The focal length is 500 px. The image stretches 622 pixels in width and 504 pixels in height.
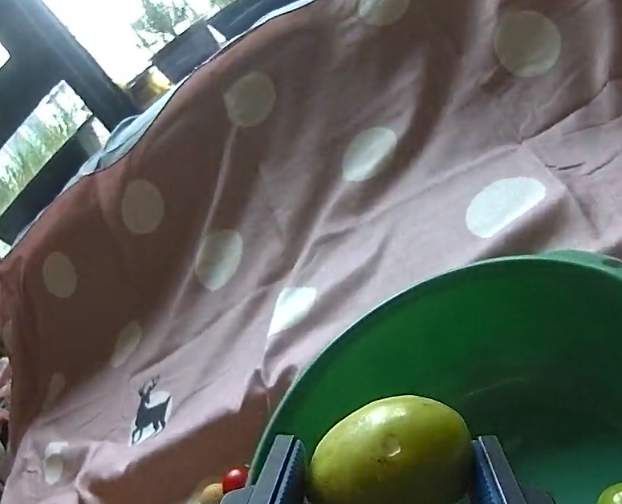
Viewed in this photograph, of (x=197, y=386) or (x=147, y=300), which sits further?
(x=147, y=300)

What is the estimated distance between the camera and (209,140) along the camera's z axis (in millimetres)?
589

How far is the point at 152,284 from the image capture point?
0.625m

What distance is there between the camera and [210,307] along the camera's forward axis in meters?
0.519

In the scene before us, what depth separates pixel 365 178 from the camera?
18.82 inches

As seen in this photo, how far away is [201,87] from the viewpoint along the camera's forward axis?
0.596 m

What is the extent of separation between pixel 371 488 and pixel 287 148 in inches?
19.02

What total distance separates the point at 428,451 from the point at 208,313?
443mm

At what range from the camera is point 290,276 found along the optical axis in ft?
1.471

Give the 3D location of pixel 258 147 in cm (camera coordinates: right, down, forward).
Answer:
(-6.2, -12.0, 56.1)

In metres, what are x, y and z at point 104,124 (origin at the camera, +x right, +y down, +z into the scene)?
(-0.540, -0.341, 1.184)

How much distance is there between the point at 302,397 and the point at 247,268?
28.6cm

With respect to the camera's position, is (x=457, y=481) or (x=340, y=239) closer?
(x=457, y=481)

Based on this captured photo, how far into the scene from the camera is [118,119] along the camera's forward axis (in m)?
1.185

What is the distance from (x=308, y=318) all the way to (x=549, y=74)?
12.13 inches

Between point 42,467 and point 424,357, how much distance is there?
0.564 meters

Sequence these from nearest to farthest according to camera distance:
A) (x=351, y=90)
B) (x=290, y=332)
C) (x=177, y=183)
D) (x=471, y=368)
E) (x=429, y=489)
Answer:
(x=429, y=489) < (x=471, y=368) < (x=290, y=332) < (x=351, y=90) < (x=177, y=183)

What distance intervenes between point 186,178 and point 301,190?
0.554ft

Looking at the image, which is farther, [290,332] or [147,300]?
[147,300]

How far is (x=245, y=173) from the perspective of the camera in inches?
22.12

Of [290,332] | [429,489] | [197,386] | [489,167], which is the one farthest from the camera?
[197,386]

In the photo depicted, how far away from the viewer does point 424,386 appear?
254 mm

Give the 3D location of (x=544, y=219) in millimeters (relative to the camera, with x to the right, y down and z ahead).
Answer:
(159, -26, 314)
